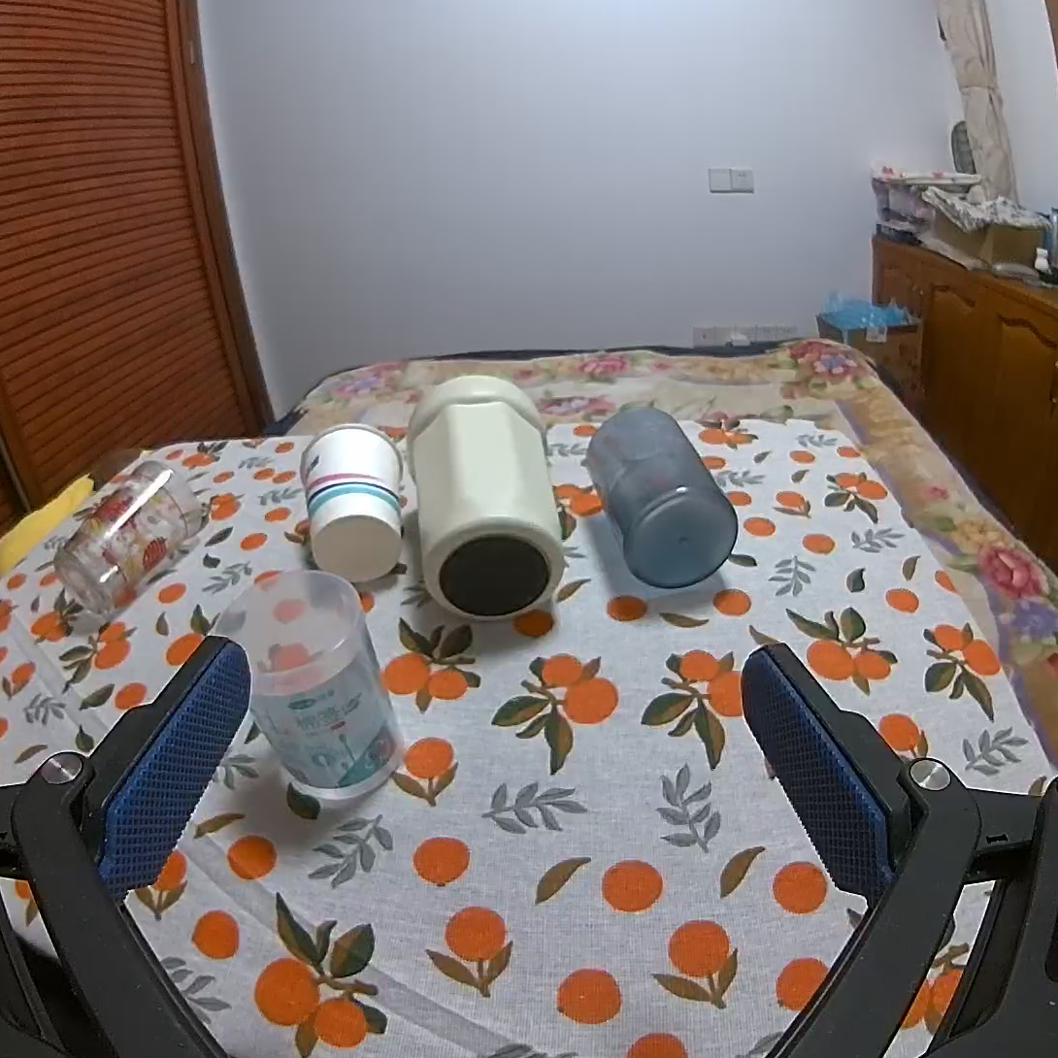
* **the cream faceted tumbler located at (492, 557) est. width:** 67 millimeters
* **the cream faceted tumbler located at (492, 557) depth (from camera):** 277 millimeters
